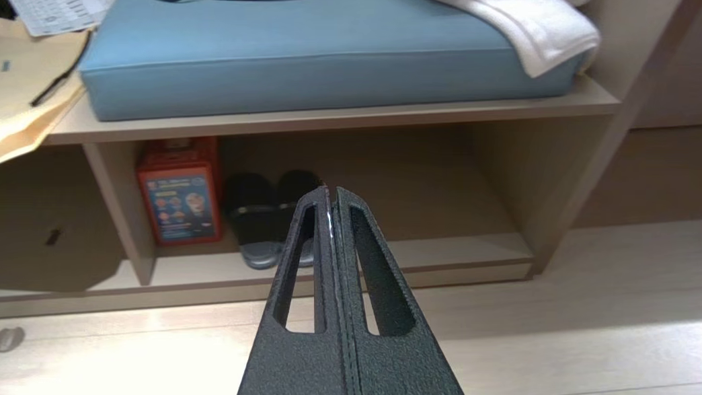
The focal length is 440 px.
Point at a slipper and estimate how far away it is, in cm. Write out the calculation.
Location: (251, 207)
Edge pixels: (230, 225), (276, 217)
Size in the image = sqrt((276 - 230)^2 + (225 - 217)^2) = 47 px
Physical size: about 9.9 cm
Distance = focal length * physical size / size in the image = 440 * 9.9 / 47 = 92.7 cm
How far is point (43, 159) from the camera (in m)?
1.13
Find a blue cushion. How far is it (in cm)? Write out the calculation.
Location: (349, 44)
Edge pixels: (89, 49), (492, 27)
Size in the image = sqrt((492 - 89)^2 + (49 - 27)^2) = 404 px
Physical size: about 56.9 cm
Distance = focal length * physical size / size in the image = 440 * 56.9 / 404 = 62.0 cm
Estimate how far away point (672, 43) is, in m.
0.59
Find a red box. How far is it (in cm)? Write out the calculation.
Location: (179, 170)
Edge pixels: (143, 194), (215, 189)
Size in the image = sqrt((215 - 143)^2 + (194 - 189)^2) = 72 px
Physical size: about 13.7 cm
Distance = focal length * physical size / size in the image = 440 * 13.7 / 72 = 83.7 cm
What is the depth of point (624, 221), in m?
1.07
